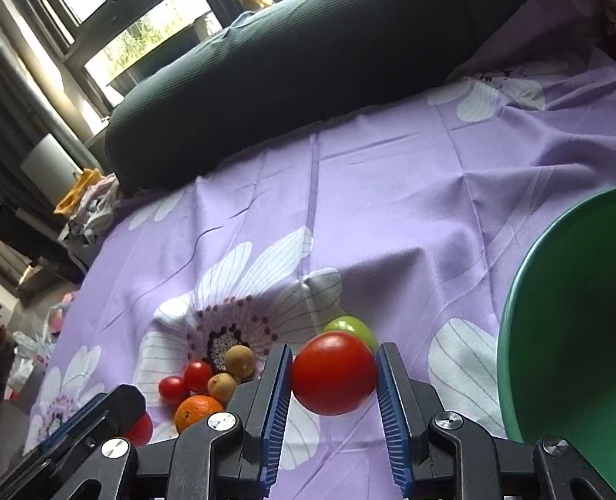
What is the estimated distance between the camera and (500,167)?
0.301 meters

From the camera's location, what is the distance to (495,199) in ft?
0.892

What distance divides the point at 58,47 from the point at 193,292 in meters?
1.366

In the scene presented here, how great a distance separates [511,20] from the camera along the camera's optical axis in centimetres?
39.0

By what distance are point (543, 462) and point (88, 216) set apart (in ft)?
2.924

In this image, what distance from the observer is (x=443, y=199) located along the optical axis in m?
0.304

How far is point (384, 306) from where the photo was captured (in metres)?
0.253

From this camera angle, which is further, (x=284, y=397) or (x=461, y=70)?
(x=461, y=70)

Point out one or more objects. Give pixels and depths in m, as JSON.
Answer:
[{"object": "green bowl", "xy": [599, 234], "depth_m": 0.158}]

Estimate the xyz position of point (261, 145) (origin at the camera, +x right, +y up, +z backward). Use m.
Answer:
(-0.079, 0.175, -0.588)

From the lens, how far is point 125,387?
0.144 metres

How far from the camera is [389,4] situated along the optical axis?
1.488ft

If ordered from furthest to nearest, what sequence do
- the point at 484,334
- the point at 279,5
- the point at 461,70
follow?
the point at 279,5 → the point at 461,70 → the point at 484,334

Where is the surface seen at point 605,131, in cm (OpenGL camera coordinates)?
(30.0, 12.6, -26.3)

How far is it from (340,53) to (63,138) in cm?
109.5

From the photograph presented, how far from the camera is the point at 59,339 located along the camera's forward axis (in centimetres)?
49.9

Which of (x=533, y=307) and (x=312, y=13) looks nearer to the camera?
(x=533, y=307)

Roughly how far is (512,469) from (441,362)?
5.16 inches
